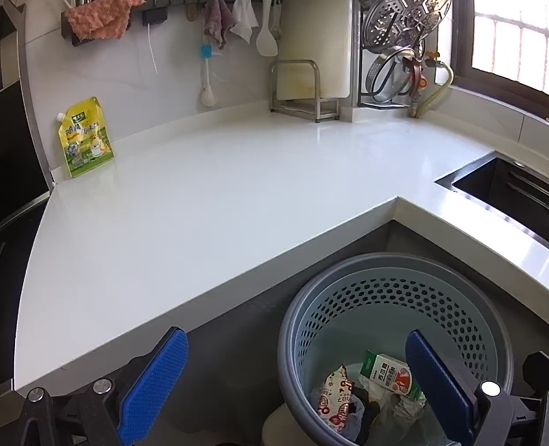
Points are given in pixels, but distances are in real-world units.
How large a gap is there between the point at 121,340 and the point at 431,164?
520 mm

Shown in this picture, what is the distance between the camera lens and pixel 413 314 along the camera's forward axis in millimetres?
354

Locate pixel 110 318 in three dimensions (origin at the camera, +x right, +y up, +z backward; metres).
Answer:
(-0.145, -0.077, -0.194)

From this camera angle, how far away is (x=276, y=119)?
2.386 ft

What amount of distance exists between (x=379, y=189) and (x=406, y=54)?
471 millimetres

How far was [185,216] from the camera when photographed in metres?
0.319

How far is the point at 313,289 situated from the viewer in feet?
0.976

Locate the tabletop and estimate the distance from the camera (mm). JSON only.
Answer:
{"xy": [208, 205], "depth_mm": 335}

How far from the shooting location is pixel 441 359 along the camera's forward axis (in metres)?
0.074

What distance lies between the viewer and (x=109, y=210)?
1.174 feet

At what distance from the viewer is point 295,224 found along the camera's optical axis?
28.6cm

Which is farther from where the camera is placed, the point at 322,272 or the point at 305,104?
the point at 305,104

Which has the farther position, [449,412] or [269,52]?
[269,52]

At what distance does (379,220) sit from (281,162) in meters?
0.192

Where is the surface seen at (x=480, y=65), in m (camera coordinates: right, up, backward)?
(0.707, 0.599, -0.640)

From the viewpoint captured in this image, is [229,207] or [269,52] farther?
[269,52]

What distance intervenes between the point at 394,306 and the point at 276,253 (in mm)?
232

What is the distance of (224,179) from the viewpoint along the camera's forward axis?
15.68 inches
